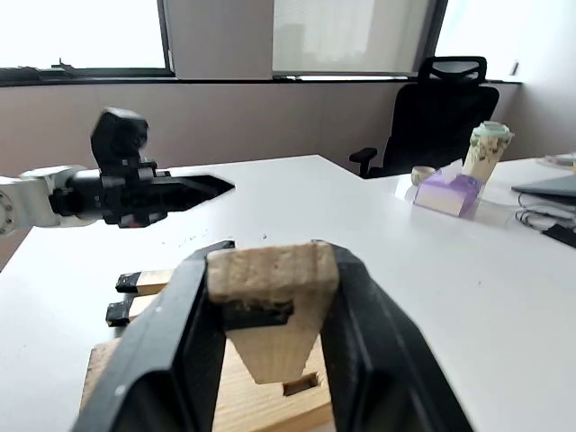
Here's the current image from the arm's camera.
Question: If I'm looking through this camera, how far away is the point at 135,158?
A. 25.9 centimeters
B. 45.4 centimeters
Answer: A. 25.9 centimeters

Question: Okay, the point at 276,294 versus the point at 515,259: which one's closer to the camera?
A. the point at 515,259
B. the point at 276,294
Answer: B. the point at 276,294

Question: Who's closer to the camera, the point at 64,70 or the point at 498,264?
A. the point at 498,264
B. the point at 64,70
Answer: A. the point at 498,264

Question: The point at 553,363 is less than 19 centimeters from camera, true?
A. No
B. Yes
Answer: A. No

